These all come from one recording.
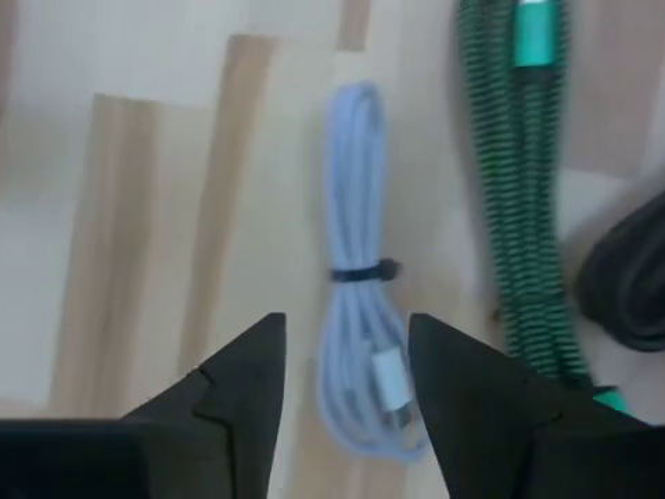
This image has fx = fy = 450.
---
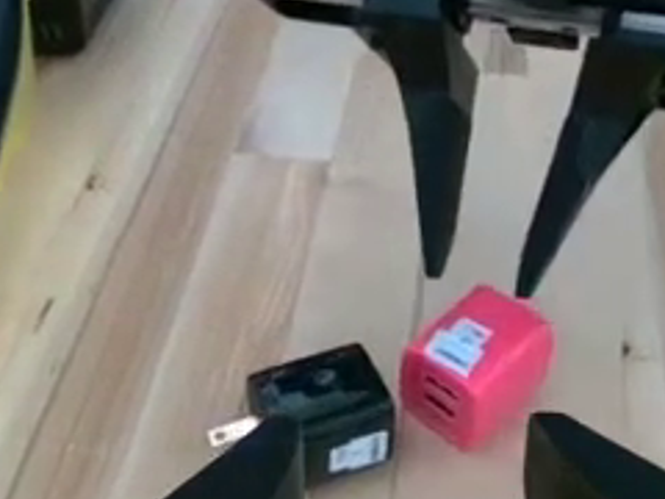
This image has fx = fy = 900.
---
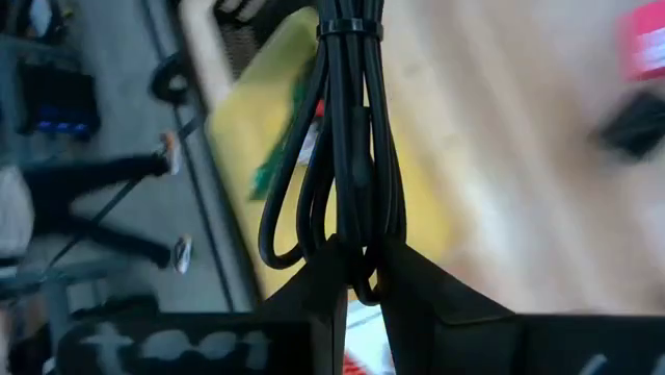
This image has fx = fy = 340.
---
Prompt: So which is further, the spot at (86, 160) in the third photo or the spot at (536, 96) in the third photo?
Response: spot at (86, 160) in the third photo

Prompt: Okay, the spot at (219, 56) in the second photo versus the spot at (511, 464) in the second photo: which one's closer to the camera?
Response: spot at (511, 464) in the second photo

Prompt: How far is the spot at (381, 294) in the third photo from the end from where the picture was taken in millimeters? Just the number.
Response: 139

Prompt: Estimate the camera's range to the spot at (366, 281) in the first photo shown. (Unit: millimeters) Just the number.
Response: 137

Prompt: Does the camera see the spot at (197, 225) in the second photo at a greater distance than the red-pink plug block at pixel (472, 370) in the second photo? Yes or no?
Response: Yes

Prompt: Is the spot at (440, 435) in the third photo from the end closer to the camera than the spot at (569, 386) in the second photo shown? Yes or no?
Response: Yes

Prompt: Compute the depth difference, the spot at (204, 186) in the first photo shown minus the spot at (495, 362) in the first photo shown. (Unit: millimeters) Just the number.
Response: 68

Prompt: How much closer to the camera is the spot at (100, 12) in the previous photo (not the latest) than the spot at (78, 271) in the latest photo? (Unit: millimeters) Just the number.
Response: 2116

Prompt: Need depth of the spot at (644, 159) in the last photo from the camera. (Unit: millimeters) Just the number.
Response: 220

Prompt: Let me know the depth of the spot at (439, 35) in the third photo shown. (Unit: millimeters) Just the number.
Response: 296

